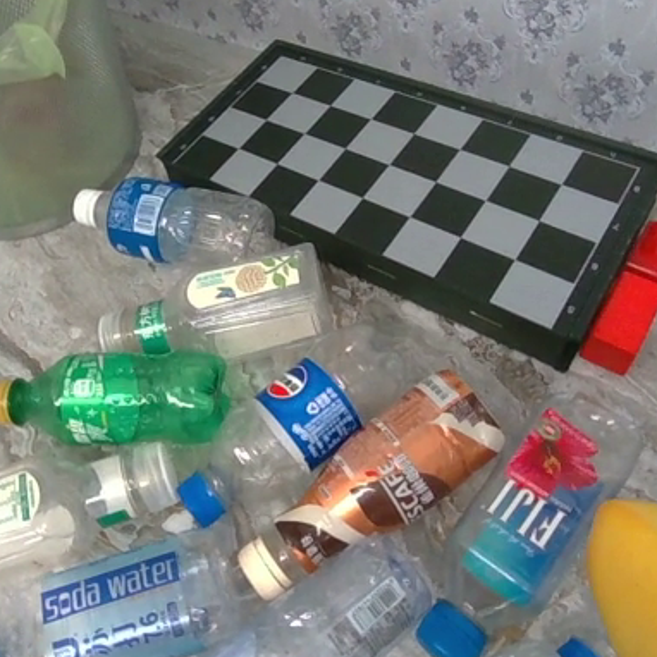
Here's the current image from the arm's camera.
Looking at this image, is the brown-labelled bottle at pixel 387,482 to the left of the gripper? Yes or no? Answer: no
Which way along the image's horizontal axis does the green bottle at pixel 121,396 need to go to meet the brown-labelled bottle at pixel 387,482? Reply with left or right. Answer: right
